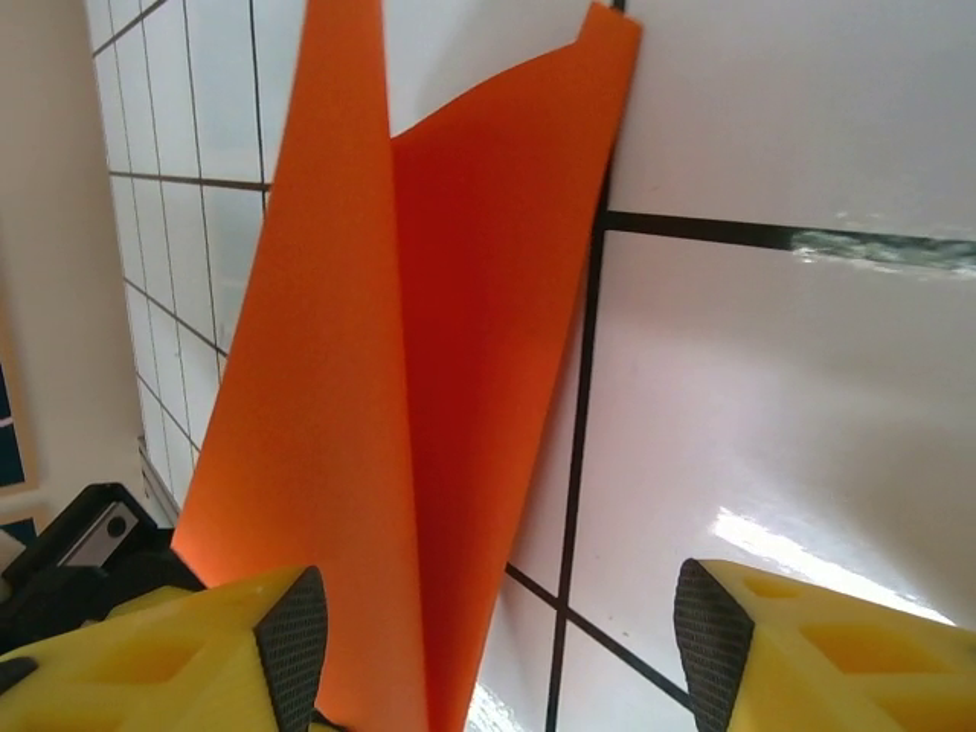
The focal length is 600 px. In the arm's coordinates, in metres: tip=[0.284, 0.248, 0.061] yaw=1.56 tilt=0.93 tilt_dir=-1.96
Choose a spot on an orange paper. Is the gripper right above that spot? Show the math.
Orange paper: at (371, 449)
Spot straight below the gripper: (687, 511)
Offset right in the image ≈ -0.040 m
Offset up in the image ≈ 0.015 m
Image right, in the arm's axes = (cos(yaw), sin(yaw)) = (cos(1.56), sin(1.56)) = (0.011, 1.000)
Image up, in the arm's axes = (-sin(yaw), cos(yaw)) = (-1.000, 0.011)
Move = offset right × image right + offset up × image up = -0.040 × (0.011, 1.000) + 0.015 × (-1.000, 0.011) = (-0.015, -0.040) m
New position = tip + move = (0.284, 0.248) + (-0.015, -0.040) = (0.269, 0.208) m
Length of the move = √((-0.015)² + (-0.040)²) = 0.043 m
Lined up (within 0.02 m)? 0.043 ≥ 0.02, so no
